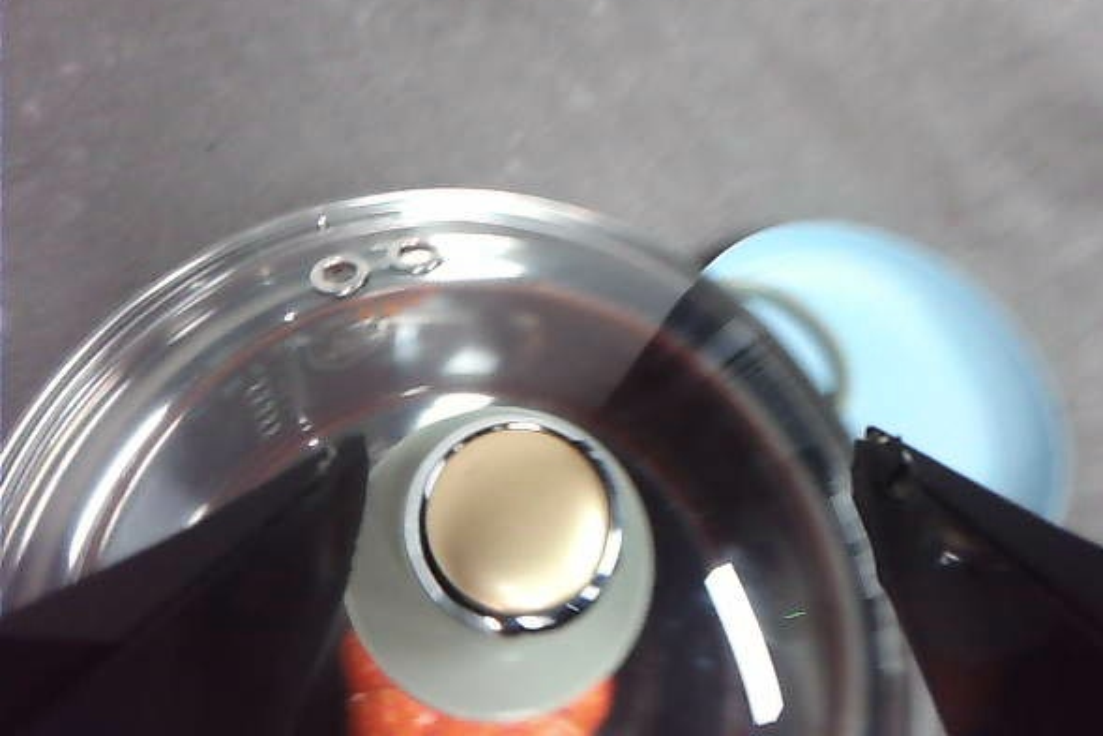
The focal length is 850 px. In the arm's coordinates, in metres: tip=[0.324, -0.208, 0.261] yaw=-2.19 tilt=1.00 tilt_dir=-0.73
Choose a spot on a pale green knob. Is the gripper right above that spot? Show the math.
Pale green knob: pixel (508, 557)
Spot straight below the gripper: (566, 572)
Error right in the picture ≈ -0.011 m
Error up in the picture ≈ 0.002 m
Picture right, in the arm's axes = (cos(yaw), sin(yaw)) = (cos(-2.19), sin(-2.19)) = (-0.580, -0.814)
Picture up, in the arm's axes = (-sin(yaw), cos(yaw)) = (0.814, -0.580)
Move = error right × picture right + error up × picture up = -0.011 × (-0.580, -0.814) + 0.002 × (0.814, -0.580) = (0.008, 0.008) m
Target = tip + move = (0.324, -0.208) + (0.008, 0.008) = (0.332, -0.200) m
Distance to move = √(0.008² + 0.008²) = 0.011 m
Lined up (within 0.02 m)? 0.011 < 0.02, so yes
